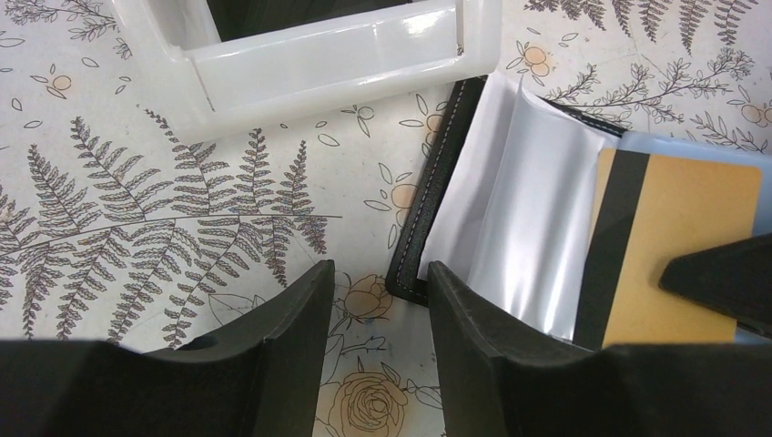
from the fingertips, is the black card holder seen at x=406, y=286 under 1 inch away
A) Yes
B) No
A
